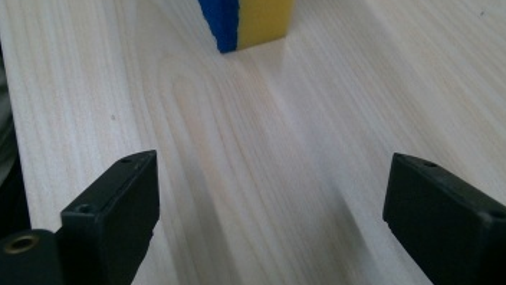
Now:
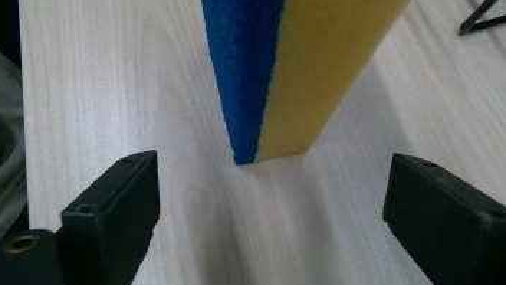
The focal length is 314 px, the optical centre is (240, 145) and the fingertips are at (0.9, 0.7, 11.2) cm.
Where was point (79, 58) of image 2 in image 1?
out of view
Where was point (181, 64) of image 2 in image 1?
out of view
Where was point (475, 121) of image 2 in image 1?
out of view
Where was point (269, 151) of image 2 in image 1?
[249, 40]
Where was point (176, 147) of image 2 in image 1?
[159, 47]
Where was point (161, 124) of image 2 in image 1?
[142, 30]
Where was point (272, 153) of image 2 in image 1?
[252, 41]
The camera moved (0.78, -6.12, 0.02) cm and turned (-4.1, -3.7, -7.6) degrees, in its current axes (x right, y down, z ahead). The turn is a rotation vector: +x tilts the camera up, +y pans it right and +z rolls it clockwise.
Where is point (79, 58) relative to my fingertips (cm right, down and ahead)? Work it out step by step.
Same point in image 1: out of view, so can't triangulate
Estimated depth ≈ 15.8 cm
Right of the camera = (x − centre x) × depth ÷ focal length = (79 − 240) × 15.8 ÷ 314 = -8.1 cm
Down from the camera = (y − centre y) × depth ÷ focal length = (58 − 145) × 15.8 ÷ 314 = -4.4 cm
From the fingertips = (right, down, depth) − fingertips = (-8.1, -4.4, 15.8) − (0.9, 0.7, 11.2) = (-9.0, -5.1, 4.6) cm
Is that point where the fingertips would close? no
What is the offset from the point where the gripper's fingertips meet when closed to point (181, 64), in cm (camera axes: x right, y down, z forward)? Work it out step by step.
Same point in image 1: out of view, so can't triangulate
Estimated depth ≈ 15.7 cm
Right of the camera = (x − centre x) × depth ÷ focal length = (181 − 240) × 15.7 ÷ 314 = -2.9 cm
Down from the camera = (y − centre y) × depth ÷ focal length = (64 − 145) × 15.7 ÷ 314 = -4.0 cm
From the fingertips = (right, down, depth) − fingertips = (-2.9, -4.0, 15.7) − (0.9, 0.7, 11.2) = (-3.8, -4.7, 4.5) cm
Is that point where the fingertips would close? no
